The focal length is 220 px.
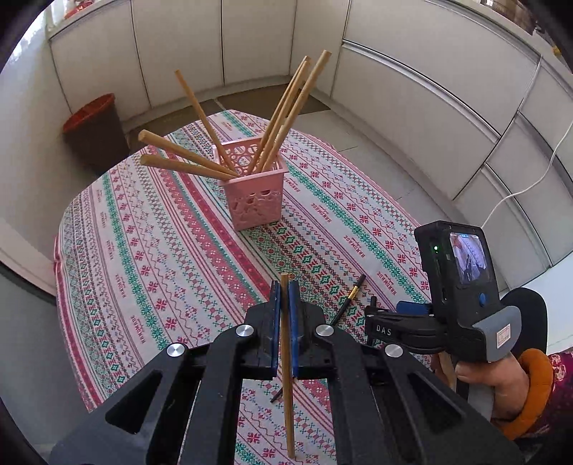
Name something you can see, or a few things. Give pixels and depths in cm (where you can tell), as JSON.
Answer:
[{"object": "wooden chopstick", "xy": [287, 393]}, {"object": "pink perforated holder", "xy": [255, 195], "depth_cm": 25.6}, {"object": "red-rimmed dark bin", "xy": [95, 132]}]

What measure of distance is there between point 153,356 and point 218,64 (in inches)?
47.64

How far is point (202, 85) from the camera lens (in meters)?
0.902

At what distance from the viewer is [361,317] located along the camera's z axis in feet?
0.853

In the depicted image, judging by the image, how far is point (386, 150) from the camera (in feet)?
2.796

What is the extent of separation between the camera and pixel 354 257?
304 millimetres

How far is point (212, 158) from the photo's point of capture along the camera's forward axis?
383 mm

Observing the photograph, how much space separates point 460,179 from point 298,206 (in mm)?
639

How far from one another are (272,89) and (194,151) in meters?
0.992

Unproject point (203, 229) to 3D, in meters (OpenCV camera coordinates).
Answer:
(-0.121, -0.007, 0.309)

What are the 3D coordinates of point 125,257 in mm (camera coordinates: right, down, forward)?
(-247, 36, 272)

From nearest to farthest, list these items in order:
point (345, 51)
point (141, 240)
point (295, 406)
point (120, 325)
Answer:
point (295, 406) → point (120, 325) → point (141, 240) → point (345, 51)

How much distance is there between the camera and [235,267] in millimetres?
284

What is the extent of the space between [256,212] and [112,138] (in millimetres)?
837

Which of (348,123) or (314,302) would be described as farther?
(348,123)

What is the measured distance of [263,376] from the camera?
0.220ft

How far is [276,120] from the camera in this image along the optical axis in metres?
0.244

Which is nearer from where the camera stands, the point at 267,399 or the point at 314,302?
the point at 267,399
